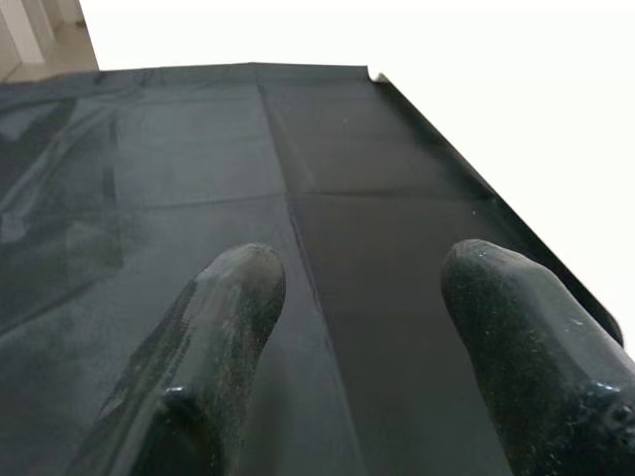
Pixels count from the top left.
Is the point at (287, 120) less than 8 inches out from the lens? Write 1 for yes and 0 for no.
0
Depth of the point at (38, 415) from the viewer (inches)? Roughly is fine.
~8 inches
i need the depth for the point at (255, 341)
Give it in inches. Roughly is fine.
~3 inches
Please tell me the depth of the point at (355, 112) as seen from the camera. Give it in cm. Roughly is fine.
~49 centimetres
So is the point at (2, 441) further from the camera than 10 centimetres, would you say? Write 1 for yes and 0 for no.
1
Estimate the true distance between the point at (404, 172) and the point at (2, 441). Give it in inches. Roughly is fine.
~13 inches
